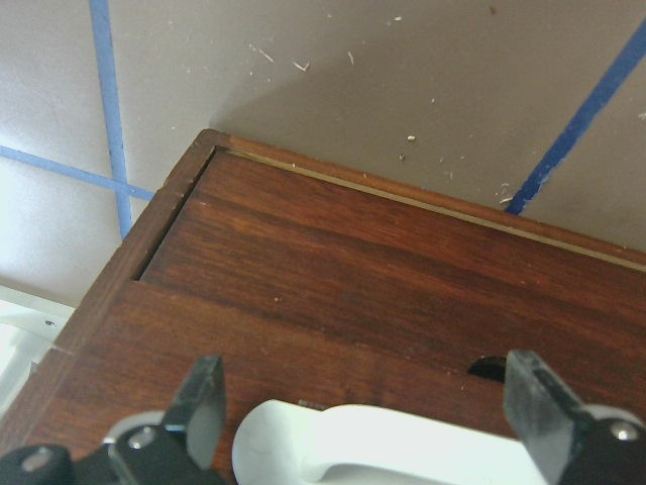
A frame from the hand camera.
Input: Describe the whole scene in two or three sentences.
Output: A reddish-brown wooden surface with a recessed panel and a dark hole sits on or above a greyish tiled surface marked with blue lines. A smooth white handle-like object lies at the bottom between two dark gripper fingers. Small pale bits of debris are scattered on the tiles.
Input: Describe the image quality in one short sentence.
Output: The photo is fairly clear but a little grainy, with bright glare on the white object.
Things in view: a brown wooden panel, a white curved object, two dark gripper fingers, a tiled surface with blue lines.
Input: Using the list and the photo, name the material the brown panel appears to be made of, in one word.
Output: Wood
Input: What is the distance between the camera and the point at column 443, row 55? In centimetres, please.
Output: about 21.4 cm
